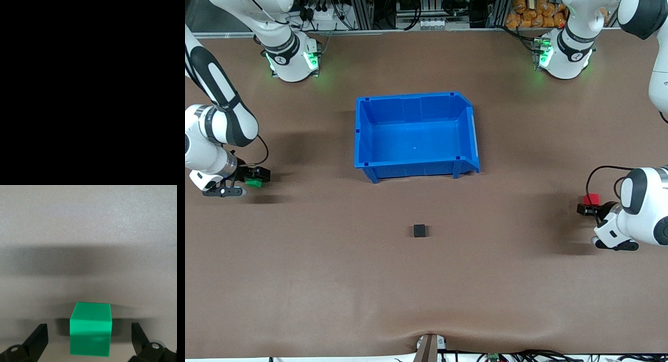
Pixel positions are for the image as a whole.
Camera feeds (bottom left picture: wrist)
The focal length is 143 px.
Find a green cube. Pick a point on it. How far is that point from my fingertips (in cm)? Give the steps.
Where the fingertips would meet: at (89, 326), depth ~ 16.4 cm
Green cube: at (90, 334), depth ~ 12.0 cm
Forward = object depth - fingertip depth = 12.0 - 16.4 = -4.4 cm
Right of the fingertips ~ 0.4 cm
Down from the fingertips ~ -0.9 cm
Straight-line distance = sqrt(forward**2 + right**2 + down**2) = sqrt((-4.4)**2 + 0.4**2 + (-0.9)**2) = 4.5 cm
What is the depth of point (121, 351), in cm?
16.1
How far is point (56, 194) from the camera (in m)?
0.12
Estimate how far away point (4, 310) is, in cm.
15.3
